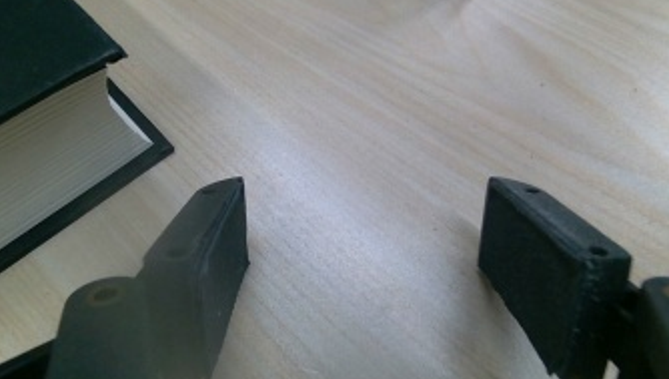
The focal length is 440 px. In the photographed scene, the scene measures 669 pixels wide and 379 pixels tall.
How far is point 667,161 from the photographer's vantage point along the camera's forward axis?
0.402 ft

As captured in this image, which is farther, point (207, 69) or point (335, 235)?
point (207, 69)

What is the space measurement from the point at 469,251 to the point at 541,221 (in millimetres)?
40

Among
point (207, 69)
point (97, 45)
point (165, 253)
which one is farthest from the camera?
point (207, 69)

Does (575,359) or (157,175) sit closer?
(575,359)

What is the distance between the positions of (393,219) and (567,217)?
0.156 ft

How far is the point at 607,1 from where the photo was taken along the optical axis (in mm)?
154

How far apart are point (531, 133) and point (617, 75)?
0.04 metres

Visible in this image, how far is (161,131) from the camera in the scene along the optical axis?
0.13 m

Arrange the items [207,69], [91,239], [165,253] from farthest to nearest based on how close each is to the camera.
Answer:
[207,69], [91,239], [165,253]

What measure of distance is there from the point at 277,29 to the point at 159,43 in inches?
1.56

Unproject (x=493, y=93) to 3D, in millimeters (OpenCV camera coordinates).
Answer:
(49, -29, 134)

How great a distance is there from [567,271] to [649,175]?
8.0 centimetres

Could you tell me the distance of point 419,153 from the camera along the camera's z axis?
0.12 m

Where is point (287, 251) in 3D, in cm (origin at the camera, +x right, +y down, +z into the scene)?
(-1.2, 1.6, 10.9)

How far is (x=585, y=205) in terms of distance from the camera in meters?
0.12

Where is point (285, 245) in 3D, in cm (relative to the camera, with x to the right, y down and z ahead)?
(-1.2, 1.4, 11.0)

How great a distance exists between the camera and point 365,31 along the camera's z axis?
0.480 feet

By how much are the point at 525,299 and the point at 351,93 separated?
0.08m

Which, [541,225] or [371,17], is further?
[371,17]

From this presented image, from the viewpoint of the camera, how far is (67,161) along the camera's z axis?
105 millimetres

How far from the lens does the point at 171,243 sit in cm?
6.6

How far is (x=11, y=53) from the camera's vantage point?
0.287 ft
